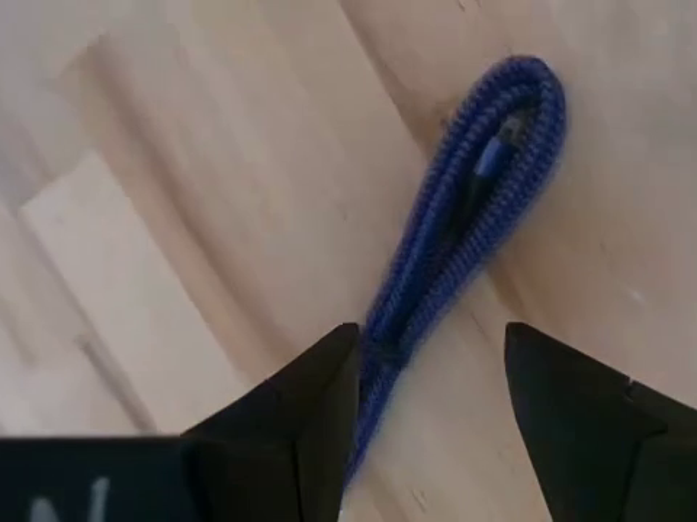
Checking: how far is the point at x=98, y=355 from my camera right now? Round it. Don't use digits.
Answer: Eighteen centimetres.
Does the gap between the lens and the point at x=687, y=29 exceed 6 centimetres?
Answer: Yes.
How far is the point at x=37, y=411 from where the picture was taken? Round it. Don't use digits.
Answer: Twenty centimetres.
What distance is the point at x=604, y=322 from the camera at? Round it. Don't use digits.
Answer: Thirteen centimetres.
